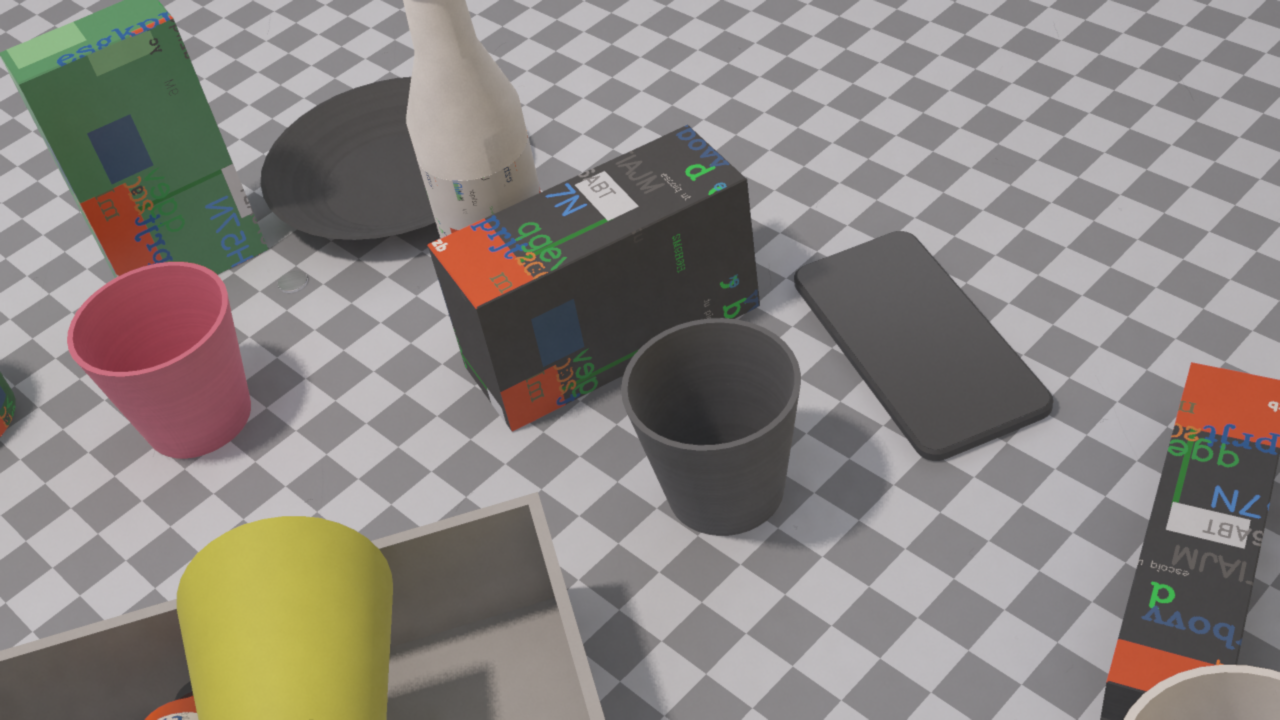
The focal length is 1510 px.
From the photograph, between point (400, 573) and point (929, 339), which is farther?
point (929, 339)

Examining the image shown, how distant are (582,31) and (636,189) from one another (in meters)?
0.316

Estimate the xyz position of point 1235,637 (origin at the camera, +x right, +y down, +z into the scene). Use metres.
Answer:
(0.247, 0.115, 0.624)

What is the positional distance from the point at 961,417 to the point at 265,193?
45.7cm

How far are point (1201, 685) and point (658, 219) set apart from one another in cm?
35.6

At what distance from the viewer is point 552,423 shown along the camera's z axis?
80.9 centimetres

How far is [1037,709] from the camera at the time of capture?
655 millimetres

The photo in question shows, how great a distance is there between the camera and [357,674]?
1.908 ft

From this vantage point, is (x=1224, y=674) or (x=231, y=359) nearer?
(x=1224, y=674)

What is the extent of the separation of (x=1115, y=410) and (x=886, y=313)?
132mm

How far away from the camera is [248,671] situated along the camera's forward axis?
570 mm

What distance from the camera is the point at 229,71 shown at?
43.00 inches

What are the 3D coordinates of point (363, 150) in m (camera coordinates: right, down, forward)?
(-0.183, -0.139, 0.997)

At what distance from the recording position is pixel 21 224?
996 millimetres

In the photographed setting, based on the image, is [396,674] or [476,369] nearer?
[396,674]

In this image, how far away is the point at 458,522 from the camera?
673mm

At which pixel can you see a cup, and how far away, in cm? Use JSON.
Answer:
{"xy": [714, 406], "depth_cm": 76.3}

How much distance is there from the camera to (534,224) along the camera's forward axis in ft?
2.561
